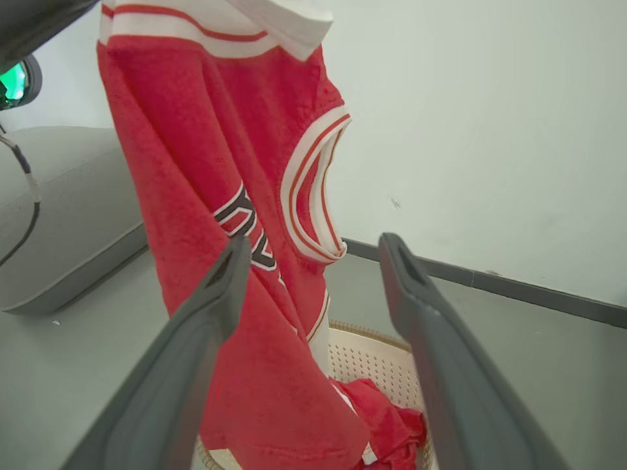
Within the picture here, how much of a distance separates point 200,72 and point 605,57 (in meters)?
0.451

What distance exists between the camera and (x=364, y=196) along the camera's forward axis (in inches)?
26.91

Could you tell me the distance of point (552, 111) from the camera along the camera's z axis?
412 millimetres

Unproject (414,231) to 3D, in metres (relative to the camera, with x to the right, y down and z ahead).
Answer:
(0.205, -0.009, 0.659)

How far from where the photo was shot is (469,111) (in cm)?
47.1

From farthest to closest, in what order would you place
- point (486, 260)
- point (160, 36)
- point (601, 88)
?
point (486, 260) → point (601, 88) → point (160, 36)

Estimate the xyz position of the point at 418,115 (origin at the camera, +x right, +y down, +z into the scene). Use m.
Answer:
(0.168, -0.192, 0.518)

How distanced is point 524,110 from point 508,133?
3.6cm

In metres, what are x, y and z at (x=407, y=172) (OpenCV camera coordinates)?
(0.172, -0.116, 0.590)

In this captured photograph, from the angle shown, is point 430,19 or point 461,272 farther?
point 461,272

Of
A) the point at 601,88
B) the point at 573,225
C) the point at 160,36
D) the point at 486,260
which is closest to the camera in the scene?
the point at 160,36

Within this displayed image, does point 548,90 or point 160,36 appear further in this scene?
point 548,90

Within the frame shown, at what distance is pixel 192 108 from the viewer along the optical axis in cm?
13.3

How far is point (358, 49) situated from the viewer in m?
0.513

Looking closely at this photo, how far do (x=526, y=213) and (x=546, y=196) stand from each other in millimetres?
41

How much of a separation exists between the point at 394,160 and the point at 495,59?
215mm

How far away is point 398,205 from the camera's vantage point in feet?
2.118

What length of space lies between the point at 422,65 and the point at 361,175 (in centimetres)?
23.3

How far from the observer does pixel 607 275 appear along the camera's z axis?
488 millimetres

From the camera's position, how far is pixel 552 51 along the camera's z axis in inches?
14.89

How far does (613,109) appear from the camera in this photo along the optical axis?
0.375 meters

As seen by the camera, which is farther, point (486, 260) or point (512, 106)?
point (486, 260)

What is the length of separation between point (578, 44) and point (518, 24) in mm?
70
